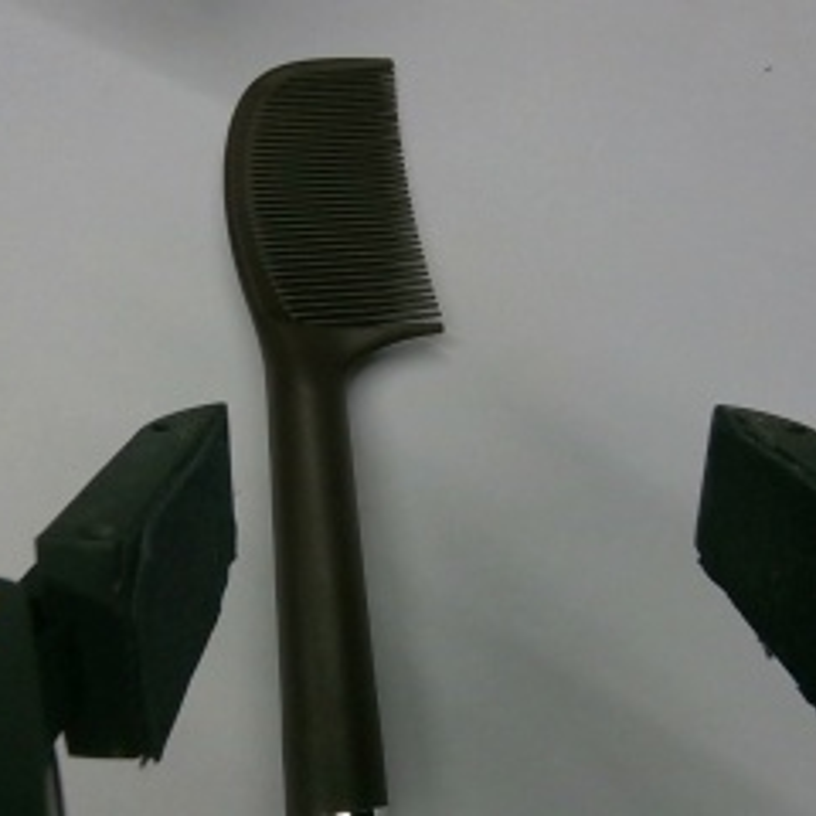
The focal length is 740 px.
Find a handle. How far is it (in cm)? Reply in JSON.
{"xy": [328, 668], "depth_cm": 15.0}
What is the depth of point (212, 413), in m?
0.098
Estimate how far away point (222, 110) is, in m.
0.228
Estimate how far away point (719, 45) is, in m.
0.238
